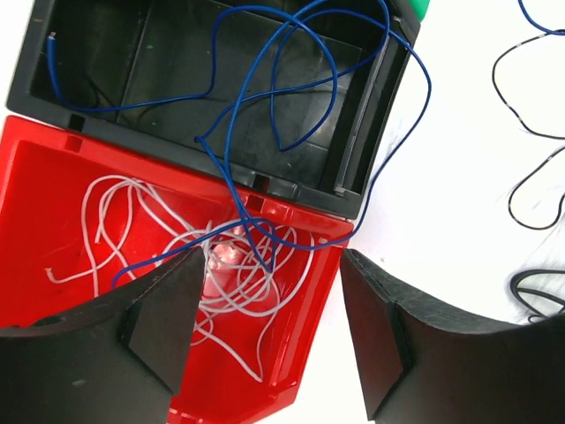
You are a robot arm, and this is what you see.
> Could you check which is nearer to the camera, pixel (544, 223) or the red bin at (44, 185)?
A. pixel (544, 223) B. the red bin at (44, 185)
B. the red bin at (44, 185)
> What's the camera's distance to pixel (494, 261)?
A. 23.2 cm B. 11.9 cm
A. 23.2 cm
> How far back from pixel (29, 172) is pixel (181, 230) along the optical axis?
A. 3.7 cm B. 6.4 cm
B. 6.4 cm
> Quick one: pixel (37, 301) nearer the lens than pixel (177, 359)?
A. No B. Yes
A. No
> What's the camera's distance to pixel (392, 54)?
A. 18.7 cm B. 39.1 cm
A. 18.7 cm
